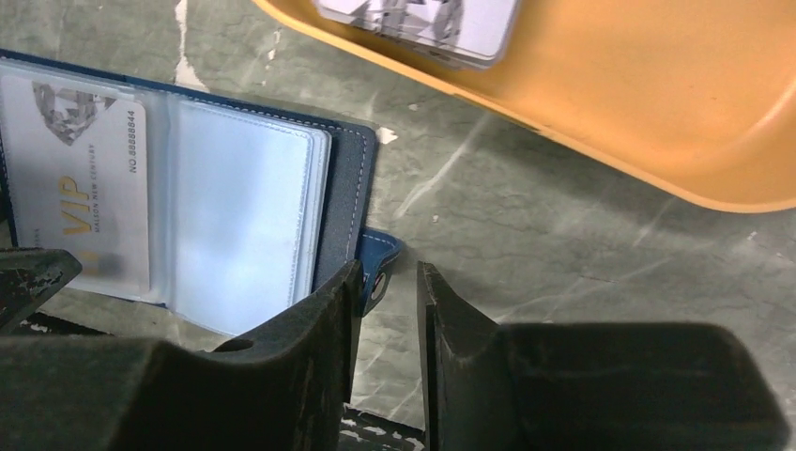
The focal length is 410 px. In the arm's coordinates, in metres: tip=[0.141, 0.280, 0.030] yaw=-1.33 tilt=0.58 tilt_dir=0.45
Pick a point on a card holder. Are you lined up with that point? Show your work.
Card holder: at (236, 243)
Spot straight below the gripper: (398, 254)
Error right in the image ≈ -0.067 m
Error up in the image ≈ 0.003 m
Image right, in the arm's axes = (cos(yaw), sin(yaw)) = (cos(-1.33), sin(-1.33)) = (0.238, -0.971)
Image up, in the arm's axes = (-sin(yaw), cos(yaw)) = (0.971, 0.238)
Move = error right × image right + error up × image up = -0.067 × (0.238, -0.971) + 0.003 × (0.971, 0.238) = (-0.013, 0.066) m
New position = tip + move = (0.141, 0.280) + (-0.013, 0.066) = (0.128, 0.346) m
Distance to move = √((-0.013)² + 0.066²) = 0.067 m
Lined up (within 0.02 m)? 0.067 ≥ 0.02, so no
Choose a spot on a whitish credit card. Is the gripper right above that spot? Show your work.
Whitish credit card: at (73, 131)
Spot straight below the gripper: (398, 254)
Error right in the image ≈ -0.127 m
Error up in the image ≈ 0.050 m
Image right, in the arm's axes = (cos(yaw), sin(yaw)) = (cos(-1.33), sin(-1.33)) = (0.238, -0.971)
Image up, in the arm's axes = (-sin(yaw), cos(yaw)) = (0.971, 0.238)
Move = error right × image right + error up × image up = -0.127 × (0.238, -0.971) + 0.050 × (0.971, 0.238) = (0.018, 0.135) m
New position = tip + move = (0.141, 0.280) + (0.018, 0.135) = (0.159, 0.415) m
Distance to move = √(0.018² + 0.135²) = 0.136 m
Lined up (within 0.02 m)? 0.136 ≥ 0.02, so no
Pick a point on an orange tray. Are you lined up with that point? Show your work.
Orange tray: at (650, 82)
Spot straight below the gripper: (398, 254)
Error right in the image ≈ 0.088 m
Error up in the image ≈ 0.067 m
Image right, in the arm's axes = (cos(yaw), sin(yaw)) = (cos(-1.33), sin(-1.33)) = (0.238, -0.971)
Image up, in the arm's axes = (-sin(yaw), cos(yaw)) = (0.971, 0.238)
Move = error right × image right + error up × image up = 0.088 × (0.238, -0.971) + 0.067 × (0.971, 0.238) = (0.086, -0.070) m
New position = tip + move = (0.141, 0.280) + (0.086, -0.070) = (0.227, 0.210) m
Distance to move = √(0.086² + (-0.070)²) = 0.111 m
Lined up (within 0.02 m)? 0.111 ≥ 0.02, so no
